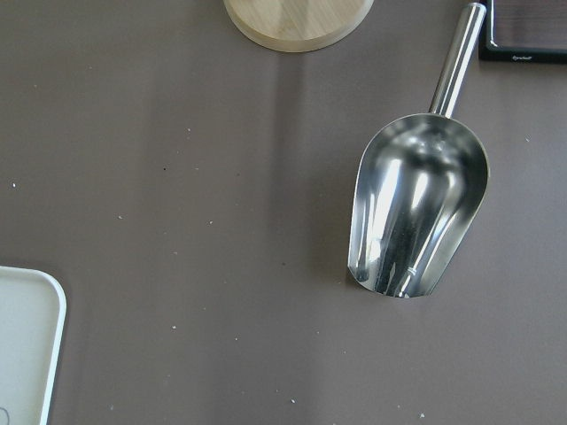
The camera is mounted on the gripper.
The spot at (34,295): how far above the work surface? 0.0 centimeters
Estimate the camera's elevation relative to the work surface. 35.5 centimeters
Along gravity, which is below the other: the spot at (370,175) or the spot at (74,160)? The spot at (74,160)
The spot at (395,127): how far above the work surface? 4.2 centimeters
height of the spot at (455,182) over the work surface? 3.0 centimeters
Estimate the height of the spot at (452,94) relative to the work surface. 4.8 centimeters
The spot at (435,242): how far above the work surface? 2.6 centimeters
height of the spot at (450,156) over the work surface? 3.3 centimeters
